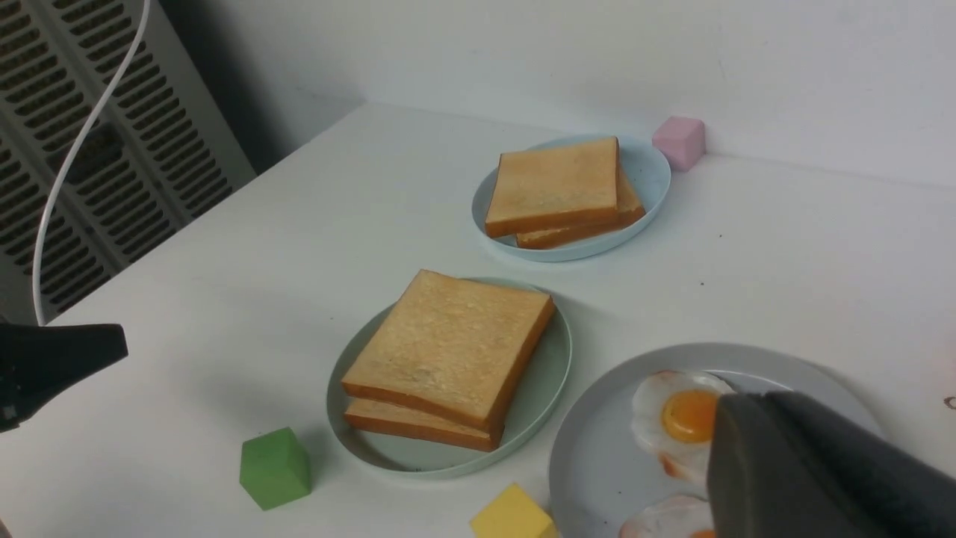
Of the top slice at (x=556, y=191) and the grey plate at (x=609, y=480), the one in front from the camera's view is the grey plate.
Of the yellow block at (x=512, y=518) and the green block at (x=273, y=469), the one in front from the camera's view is the yellow block.
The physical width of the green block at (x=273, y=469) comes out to 5 centimeters.
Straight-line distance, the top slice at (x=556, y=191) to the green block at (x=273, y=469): 32 centimeters.
